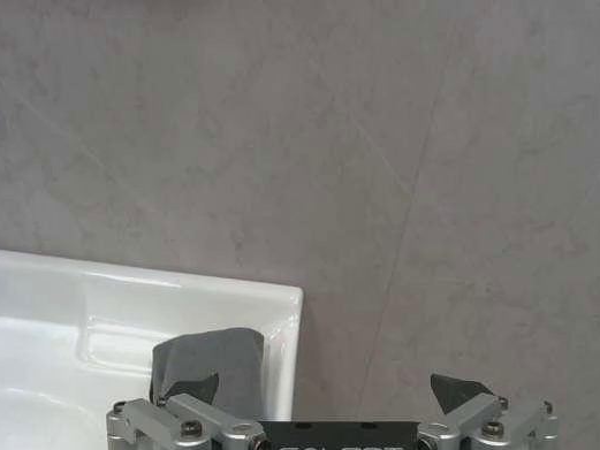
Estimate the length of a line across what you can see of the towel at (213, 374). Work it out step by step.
Real span ≈ 9.6 cm
Opposite edges: (152, 374), (261, 374)
Span in pixels = 261 - 152 = 109 px
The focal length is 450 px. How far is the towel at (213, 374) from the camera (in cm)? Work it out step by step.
Depth = focal length · real span / span in pixels = 450 · 9.6 / 109 = 39.6 cm
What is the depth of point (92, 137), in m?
0.41
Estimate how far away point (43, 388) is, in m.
0.41
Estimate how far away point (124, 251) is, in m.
0.46
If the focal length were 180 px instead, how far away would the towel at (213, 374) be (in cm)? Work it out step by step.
Depth = focal length · real span / span in pixels = 180 · 9.6 / 109 = 15.9 cm
